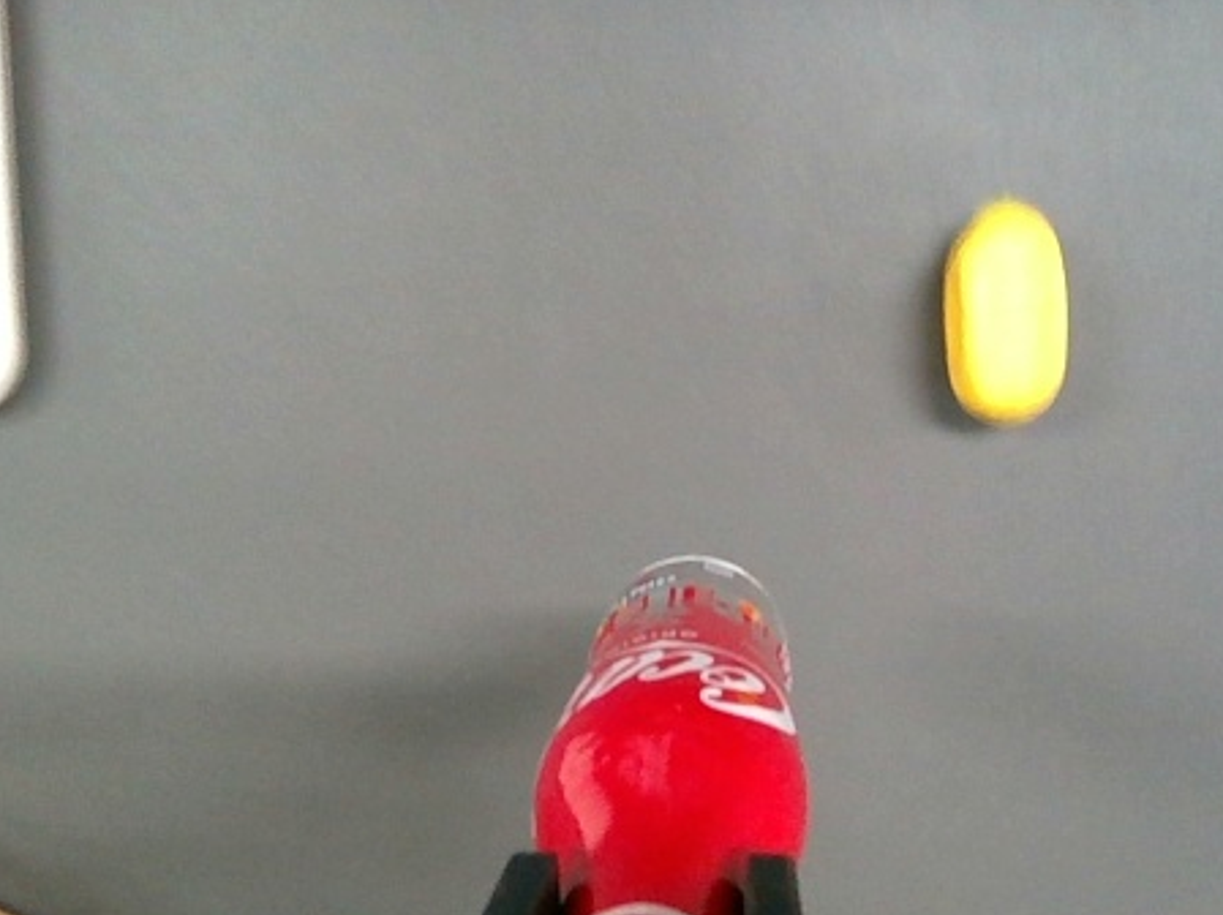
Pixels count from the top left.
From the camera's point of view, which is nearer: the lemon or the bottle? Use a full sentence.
Depth-wise, of the lemon and the bottle, the nearer is the bottle.

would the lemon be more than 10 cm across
No

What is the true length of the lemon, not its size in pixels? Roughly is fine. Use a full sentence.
Along its longest axis, the lemon measures 9 cm.

